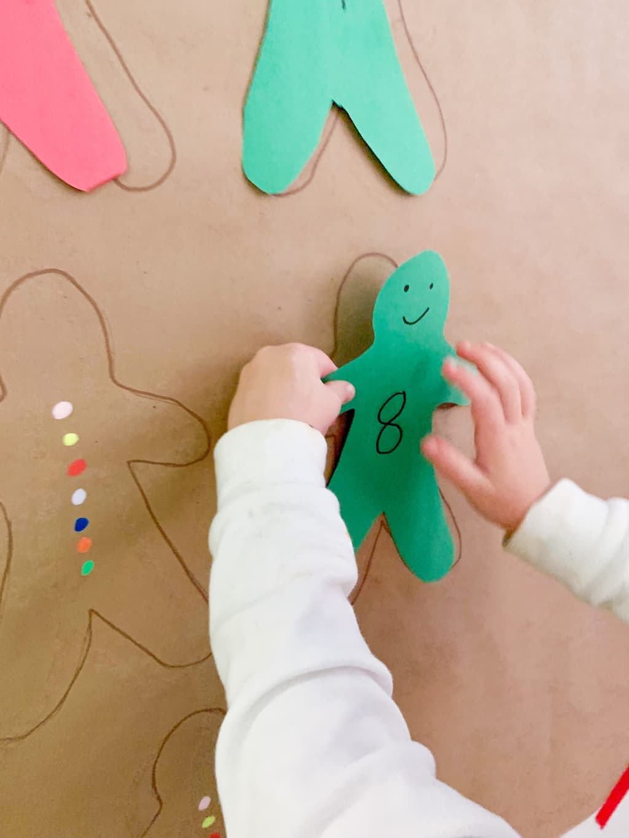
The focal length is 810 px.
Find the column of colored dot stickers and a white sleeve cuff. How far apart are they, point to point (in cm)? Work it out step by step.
Column of colored dot stickers: pixel (77, 493), depth ≈ 43.6 cm
White sleeve cuff: pixel (268, 457), depth ≈ 43.3 cm
Gap across the image ≈ 10.5 cm
Depth gap = 43.6 − 43.3 = 0.3 cm
Straight-line distance = √(gap across the image² + depth gap²) = √(10.5² + 0.3²) = 10.5 cm
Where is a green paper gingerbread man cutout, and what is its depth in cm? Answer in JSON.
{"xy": [399, 419], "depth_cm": 54.3}
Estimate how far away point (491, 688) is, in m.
0.679
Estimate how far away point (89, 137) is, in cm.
39.6
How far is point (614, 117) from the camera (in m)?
0.567
